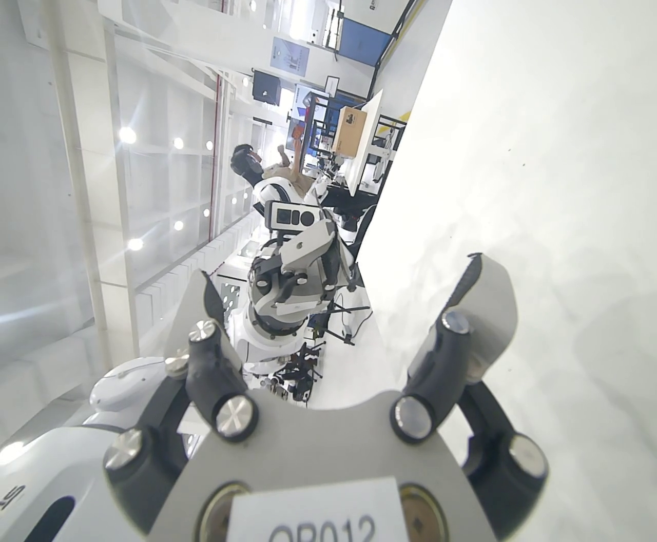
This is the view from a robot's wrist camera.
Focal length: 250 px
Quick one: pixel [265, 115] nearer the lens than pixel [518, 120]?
No.
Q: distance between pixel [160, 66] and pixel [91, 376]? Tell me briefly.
About 4.99m.
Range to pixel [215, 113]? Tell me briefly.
Roughly 4.66m from the viewpoint.
